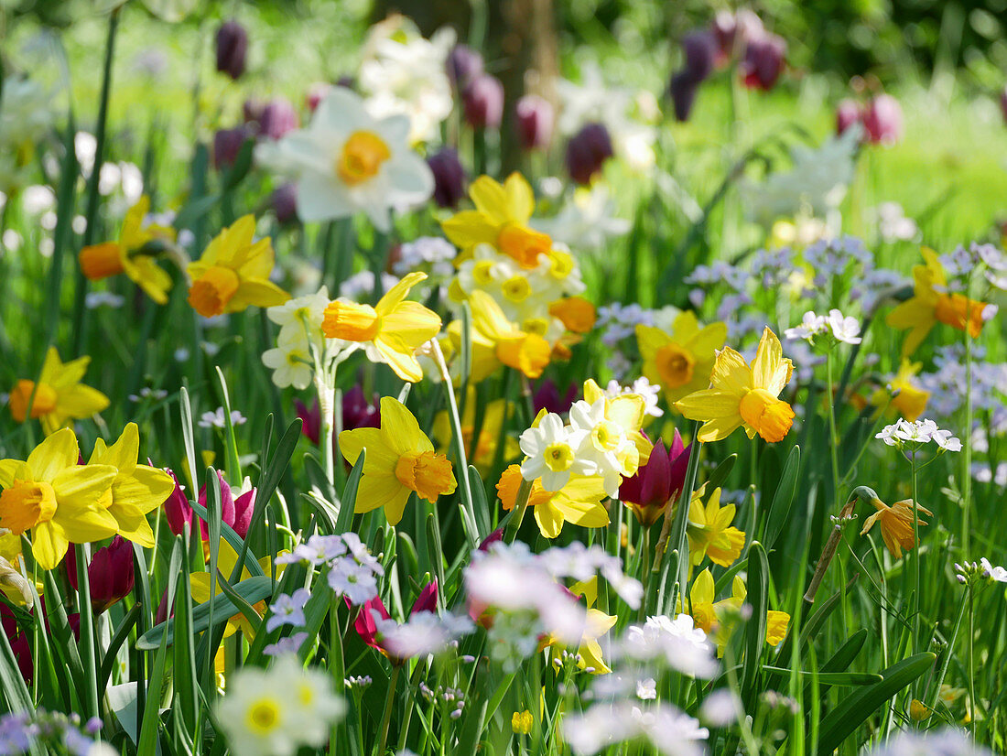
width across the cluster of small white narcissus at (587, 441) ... 3.2 in
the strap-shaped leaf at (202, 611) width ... 0.6 in
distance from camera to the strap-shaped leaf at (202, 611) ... 33.9 in
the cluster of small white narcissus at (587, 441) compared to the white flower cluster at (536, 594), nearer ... The white flower cluster
